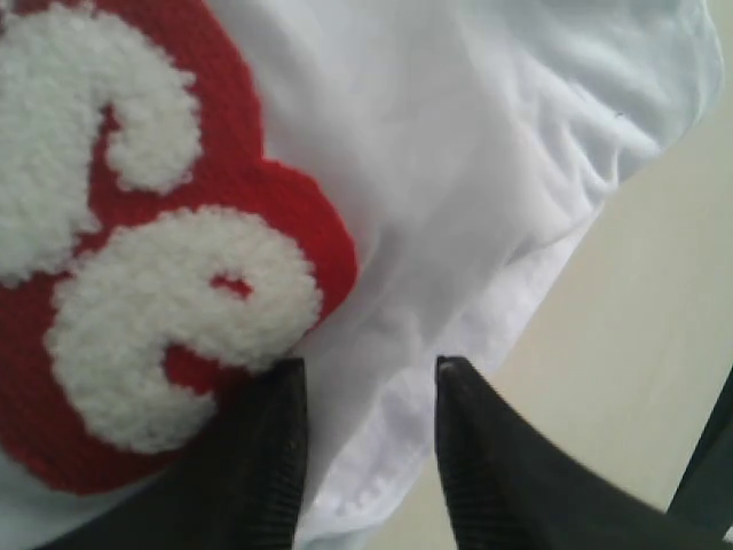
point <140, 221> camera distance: 3.8 inches
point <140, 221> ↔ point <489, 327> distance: 4.8 inches
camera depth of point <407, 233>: 5.2 inches
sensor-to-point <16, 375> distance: 3.5 inches
